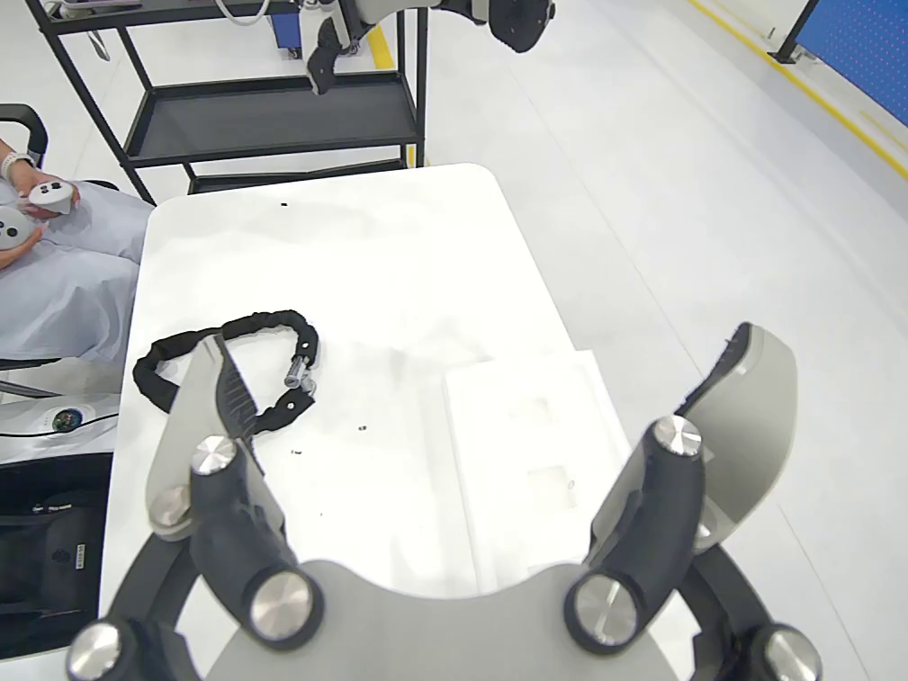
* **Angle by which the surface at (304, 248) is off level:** 0°
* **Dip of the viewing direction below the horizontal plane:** 61°
